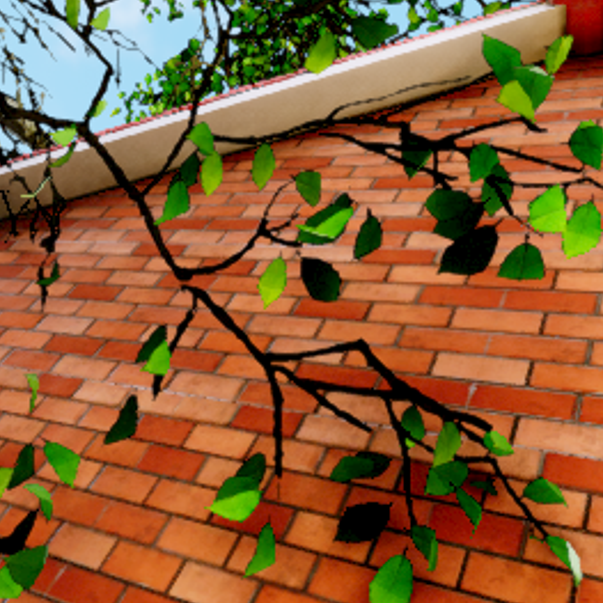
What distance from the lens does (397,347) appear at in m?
2.68

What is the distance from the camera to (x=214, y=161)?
268cm

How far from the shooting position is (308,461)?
2.33m

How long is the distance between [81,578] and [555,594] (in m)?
1.30

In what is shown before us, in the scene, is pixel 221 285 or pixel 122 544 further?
pixel 221 285

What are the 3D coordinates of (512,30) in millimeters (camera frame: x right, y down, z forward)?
(1139, -1505, 4271)

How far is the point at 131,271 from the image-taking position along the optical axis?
3573 mm

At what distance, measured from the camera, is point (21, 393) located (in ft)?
9.71

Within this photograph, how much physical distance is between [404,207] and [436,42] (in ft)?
4.36

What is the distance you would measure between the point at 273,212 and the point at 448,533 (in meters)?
2.08

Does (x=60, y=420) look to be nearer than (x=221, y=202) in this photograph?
Yes

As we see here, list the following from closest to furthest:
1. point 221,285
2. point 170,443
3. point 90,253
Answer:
1. point 170,443
2. point 221,285
3. point 90,253

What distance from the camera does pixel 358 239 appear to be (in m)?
1.61

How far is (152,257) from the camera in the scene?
3638 millimetres

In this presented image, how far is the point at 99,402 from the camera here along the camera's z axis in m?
2.80

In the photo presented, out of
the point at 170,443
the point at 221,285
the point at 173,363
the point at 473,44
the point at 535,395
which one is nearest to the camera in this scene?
the point at 535,395

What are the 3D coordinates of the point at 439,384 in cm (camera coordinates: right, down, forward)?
(43, 27, 249)

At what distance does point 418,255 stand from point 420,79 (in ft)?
5.43

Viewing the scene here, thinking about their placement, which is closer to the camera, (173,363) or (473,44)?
(173,363)

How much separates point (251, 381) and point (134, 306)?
34.9 inches

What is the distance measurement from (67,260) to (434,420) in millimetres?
2314

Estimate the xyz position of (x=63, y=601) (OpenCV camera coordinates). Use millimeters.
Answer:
(-710, 884, 2081)

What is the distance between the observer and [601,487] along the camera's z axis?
2054mm
